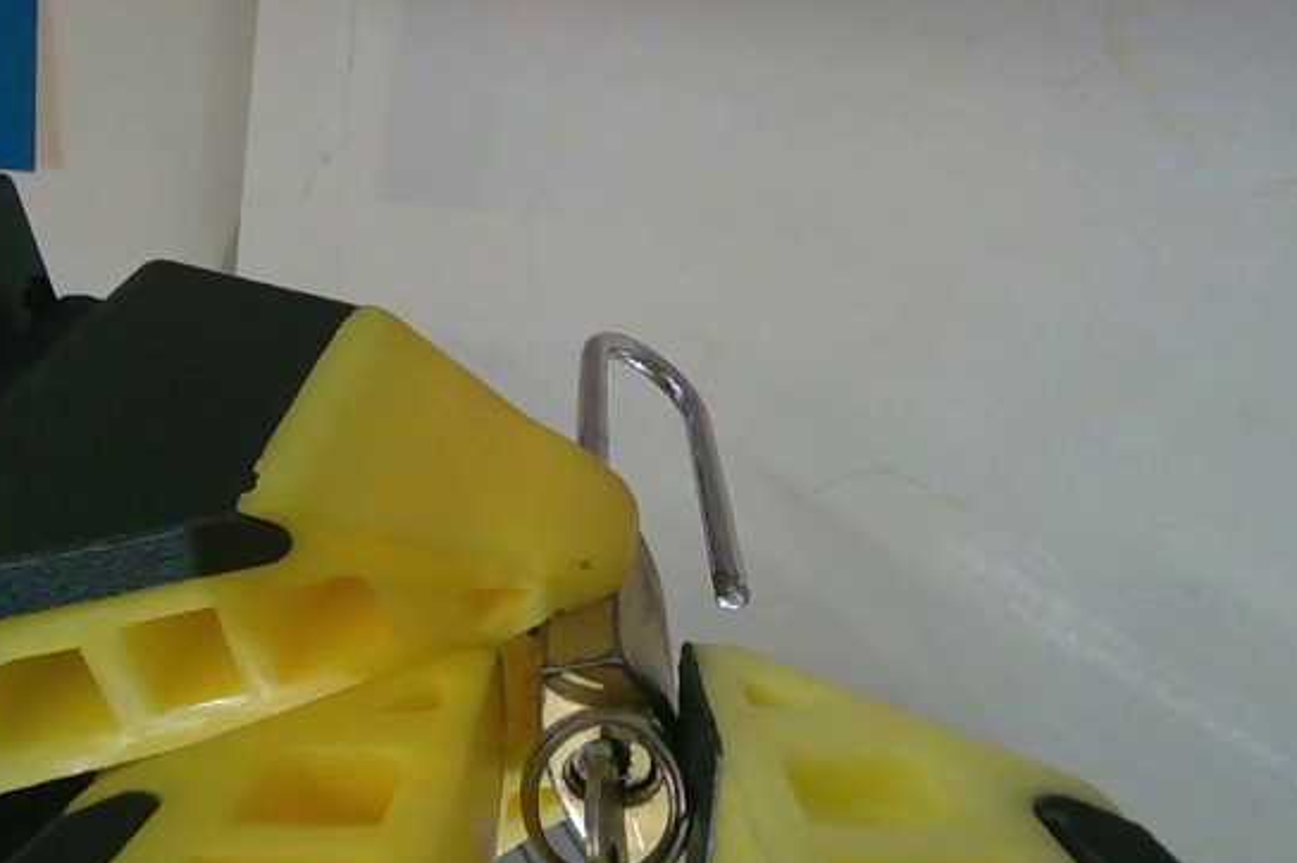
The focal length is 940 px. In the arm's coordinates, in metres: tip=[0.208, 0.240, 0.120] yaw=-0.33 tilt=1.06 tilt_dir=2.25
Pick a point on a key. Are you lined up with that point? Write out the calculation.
Key: pixel (604, 849)
Spot straight below the gripper: (1141, 574)
Offset right in the picture ≈ 0.010 m, ignoring height (the point only appears left of the landing spot because of the viewpoint)
Offset up in the picture ≈ -0.010 m
Picture right, in the arm's axes = (cos(yaw), sin(yaw)) = (cos(-0.33), sin(-0.33)) = (0.946, -0.324)
Picture up, in the arm's axes = (-sin(yaw), cos(yaw)) = (0.324, 0.946)
Move = offset right * picture right + offset up * picture up = 0.010 * (0.946, -0.324) + (-0.010) * (0.324, 0.946) = (0.006, -0.013) m
Target = tip + move = (0.208, 0.240) + (0.006, -0.013) = (0.214, 0.227) m
Distance to move = sqrt(0.006^2 + (-0.013)^2) = 0.014 m
Lined up (within 0.02 m)? 0.014 < 0.02, so yes
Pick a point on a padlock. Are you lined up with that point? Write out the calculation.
Padlock: pixel (625, 628)
Spot straight below the gripper: (1141, 574)
Offset right in the picture ≈ 0.009 m, ignoring height (the point only appears left of the landing spot because of the viewpoint)
Offset up in the picture ≈ 0.010 m, ignoring height (the point only appears below the landing spot because of the viewpoint)
Picture right, in the arm's axes = (cos(yaw), sin(yaw)) = (cos(-0.33), sin(-0.33)) = (0.946, -0.324)
Picture up, in the arm's axes = (-sin(yaw), cos(yaw)) = (0.324, 0.946)
Move = offset right * picture right + offset up * picture up = 0.009 * (0.946, -0.324) + 0.010 * (0.324, 0.946) = (0.012, 0.007) m
Target = tip + move = (0.208, 0.240) + (0.012, 0.007) = (0.220, 0.247) m
Distance to move = sqrt(0.012^2 + 0.007^2) = 0.014 m
Lined up (within 0.02 m)? 0.014 < 0.02, so yes
